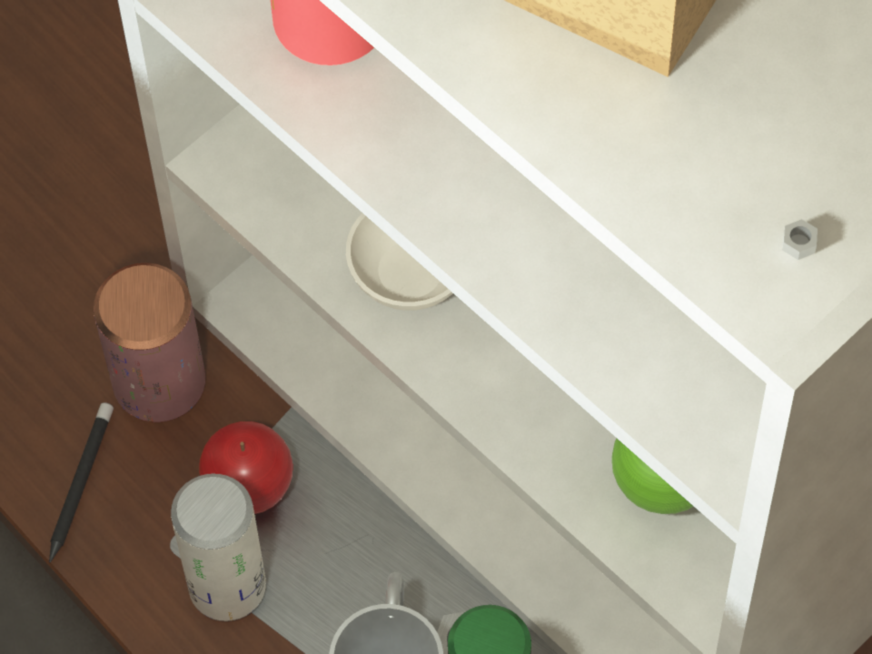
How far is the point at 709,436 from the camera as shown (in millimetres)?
1634

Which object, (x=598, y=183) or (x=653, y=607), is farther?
(x=653, y=607)

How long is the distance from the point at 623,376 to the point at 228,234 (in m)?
0.513

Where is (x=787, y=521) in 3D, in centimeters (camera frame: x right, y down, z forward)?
(18.9, 10.5, 160.2)

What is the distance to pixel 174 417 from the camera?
2.096 meters

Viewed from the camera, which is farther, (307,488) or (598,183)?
(307,488)

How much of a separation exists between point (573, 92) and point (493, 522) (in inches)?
23.54

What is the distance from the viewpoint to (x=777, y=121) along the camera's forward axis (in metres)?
1.494

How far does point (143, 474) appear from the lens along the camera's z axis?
2.084 meters

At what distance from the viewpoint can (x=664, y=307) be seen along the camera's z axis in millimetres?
1671

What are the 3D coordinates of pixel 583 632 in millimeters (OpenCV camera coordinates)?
(99, 206, 2007)

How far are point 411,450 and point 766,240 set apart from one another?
2.119 feet

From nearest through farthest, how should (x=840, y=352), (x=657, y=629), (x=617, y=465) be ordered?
1. (x=840, y=352)
2. (x=617, y=465)
3. (x=657, y=629)

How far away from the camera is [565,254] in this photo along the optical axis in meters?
1.687

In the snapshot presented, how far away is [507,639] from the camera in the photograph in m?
1.880

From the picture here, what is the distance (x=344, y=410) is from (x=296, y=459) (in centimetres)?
4.8

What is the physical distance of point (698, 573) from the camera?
5.942 feet
